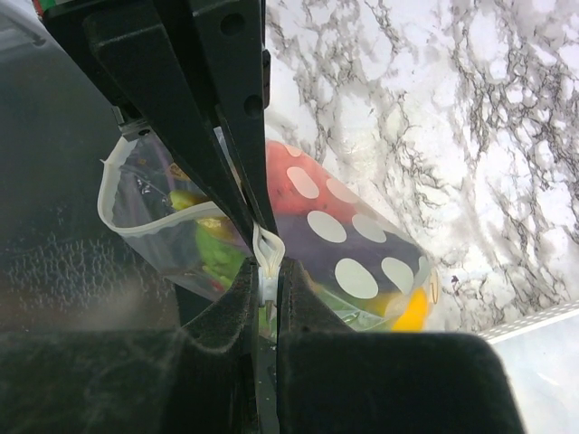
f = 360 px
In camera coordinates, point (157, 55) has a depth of 4.1 in.
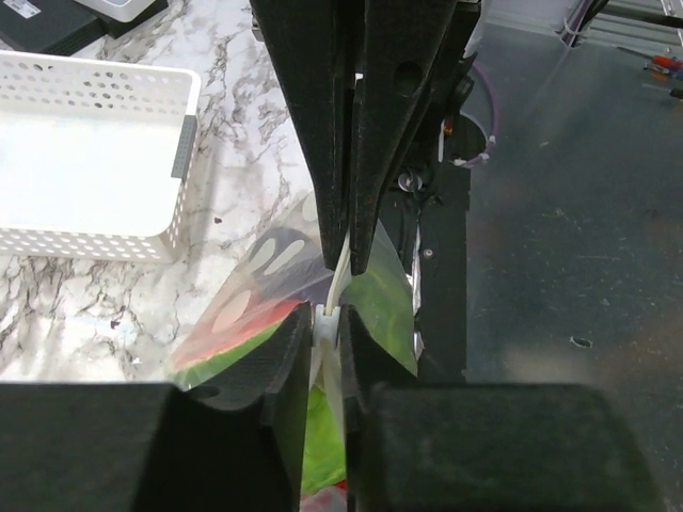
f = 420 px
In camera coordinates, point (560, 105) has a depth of 24.6 in.
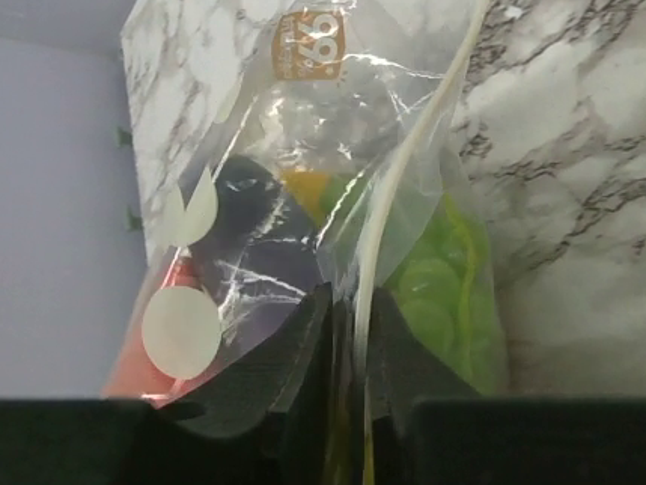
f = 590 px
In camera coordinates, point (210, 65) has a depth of 19.2 in.
